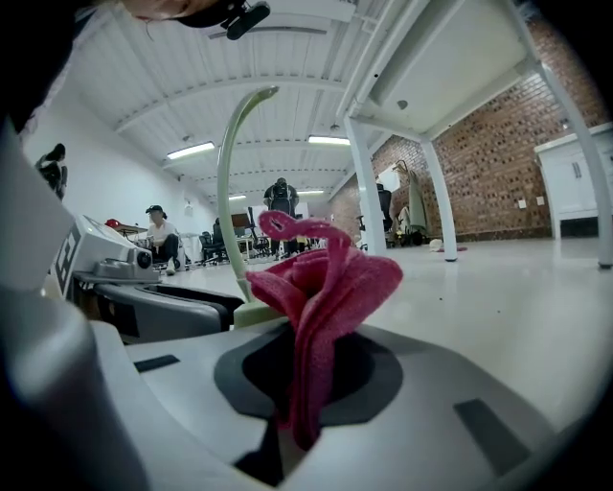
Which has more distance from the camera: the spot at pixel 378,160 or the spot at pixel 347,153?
spot at pixel 347,153
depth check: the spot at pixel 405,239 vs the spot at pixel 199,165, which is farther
spot at pixel 199,165
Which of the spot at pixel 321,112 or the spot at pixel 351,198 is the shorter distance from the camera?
spot at pixel 321,112
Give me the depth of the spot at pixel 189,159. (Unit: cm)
297
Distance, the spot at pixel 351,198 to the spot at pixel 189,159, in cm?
526
